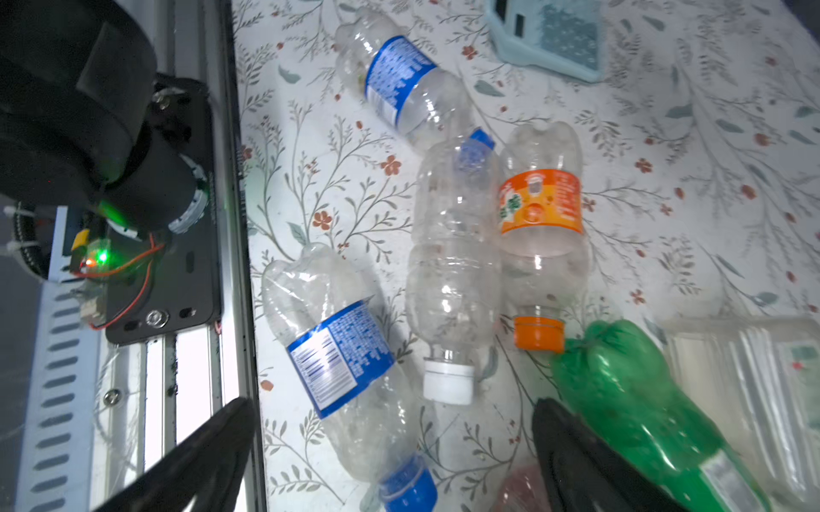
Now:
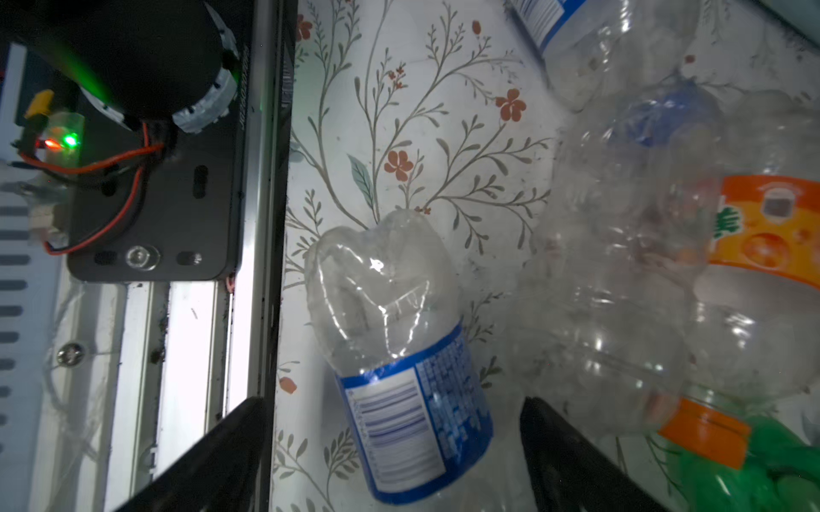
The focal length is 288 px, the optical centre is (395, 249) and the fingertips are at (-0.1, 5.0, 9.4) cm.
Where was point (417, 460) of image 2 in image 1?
[337, 381]
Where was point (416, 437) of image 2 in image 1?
[335, 367]
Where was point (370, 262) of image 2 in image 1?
[297, 275]
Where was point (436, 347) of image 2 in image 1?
[340, 313]
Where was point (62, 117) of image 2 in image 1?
[96, 244]
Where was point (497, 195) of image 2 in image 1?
[392, 223]
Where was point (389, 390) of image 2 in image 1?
[314, 343]
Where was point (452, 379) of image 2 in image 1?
[354, 330]
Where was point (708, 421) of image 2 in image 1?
[539, 326]
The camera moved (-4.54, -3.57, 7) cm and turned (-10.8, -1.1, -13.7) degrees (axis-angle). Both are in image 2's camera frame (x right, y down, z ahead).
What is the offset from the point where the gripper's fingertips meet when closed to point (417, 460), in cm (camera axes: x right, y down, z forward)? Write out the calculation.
Same point in image 1: (337, 381)
Lens distortion: small
Without the rotation = (337, 381) rotated by (10.8, 1.1, 13.7) degrees = (324, 305)
Shift in y = 305 - 460 = -155 px
Pixels from centre = 305 - 249 = 56 px
Depth = (focal length * move down - pixels from centre * move ahead) / shift = (288 * (-3.57) - 56 * 7) / (-155) = (-1028.16 - 392) / (-155) = -1420.16 / (-155) = 9.2 cm
Right of the camera ≈ 0.7 cm
Down from the camera ≈ 6.3 cm
From the fingertips = (right, down, depth) - fingertips = (0.7, 6.3, 9.2) - (-0.1, 5.0, 9.4) = (0.8, 1.3, -0.2) cm
Would closing now pinch that exact spot? maybe
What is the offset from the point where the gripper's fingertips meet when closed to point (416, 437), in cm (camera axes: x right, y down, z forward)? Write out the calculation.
Same point in image 1: (335, 367)
Lens distortion: small
Without the rotation = (335, 367) rotated by (10.8, 1.1, 13.7) degrees = (325, 292)
Shift in y = 292 - 437 = -145 px
Pixels from centre = 292 - 249 = 43 px
Depth = (focal length * move down - pixels from centre * move ahead) / shift = (288 * (-3.57) - 43 * 7) / (-145) = (-1028.16 - 301) / (-145) = -1329.16 / (-145) = 9.2 cm
Right of the camera ≈ 0.7 cm
Down from the camera ≈ 5.6 cm
From the fingertips = (right, down, depth) - fingertips = (0.7, 5.6, 9.2) - (-0.1, 5.0, 9.4) = (0.8, 0.6, -0.2) cm
Would closing now pinch that exact spot? yes
